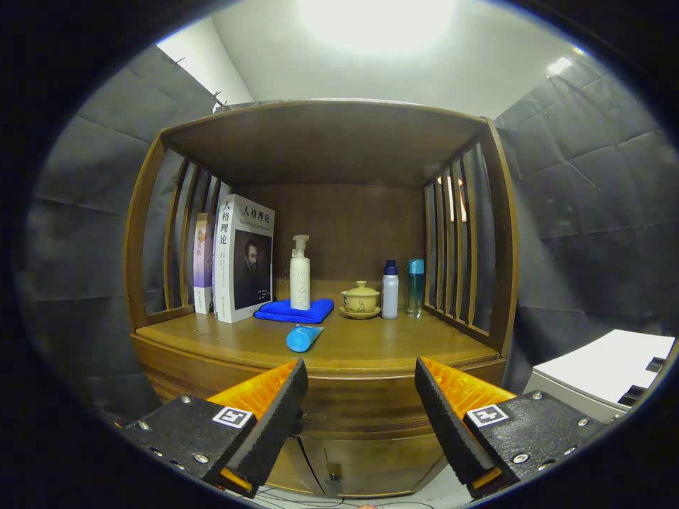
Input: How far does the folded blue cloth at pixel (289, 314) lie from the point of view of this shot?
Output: 43.0 centimeters from the camera.
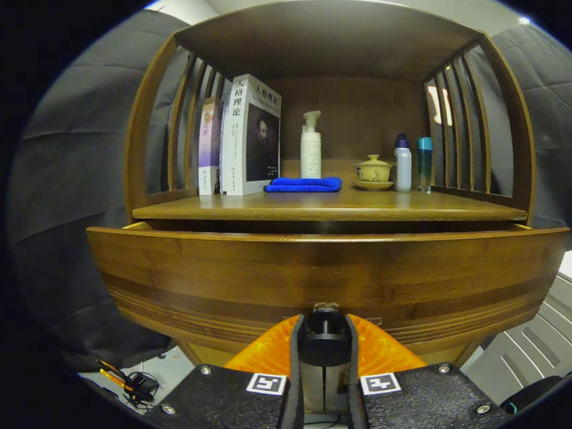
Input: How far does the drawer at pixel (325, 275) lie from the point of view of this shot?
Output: 14.2 centimeters from the camera.
